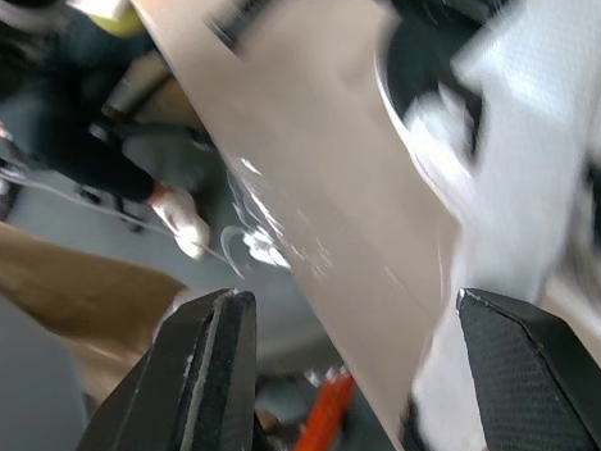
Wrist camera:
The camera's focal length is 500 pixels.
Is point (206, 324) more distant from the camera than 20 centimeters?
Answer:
no
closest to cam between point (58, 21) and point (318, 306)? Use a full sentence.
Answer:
Comparing point (58, 21) with point (318, 306), the nearer to the camera is point (318, 306).
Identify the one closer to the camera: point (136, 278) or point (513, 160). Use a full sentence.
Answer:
Looking at point (136, 278) and point (513, 160), what sits nearer the lens is point (513, 160).
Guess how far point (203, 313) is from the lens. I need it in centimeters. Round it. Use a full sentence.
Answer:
The distance from the camera to point (203, 313) is 8 centimeters.
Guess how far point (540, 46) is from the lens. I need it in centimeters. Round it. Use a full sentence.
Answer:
Looking through the camera, point (540, 46) is about 8 centimeters away.
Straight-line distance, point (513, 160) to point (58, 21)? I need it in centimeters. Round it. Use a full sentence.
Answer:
As the crow flies, point (513, 160) to point (58, 21) is 27 centimeters.
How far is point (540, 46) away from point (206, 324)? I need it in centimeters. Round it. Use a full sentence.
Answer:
The Euclidean distance from point (540, 46) to point (206, 324) measures 7 centimeters.
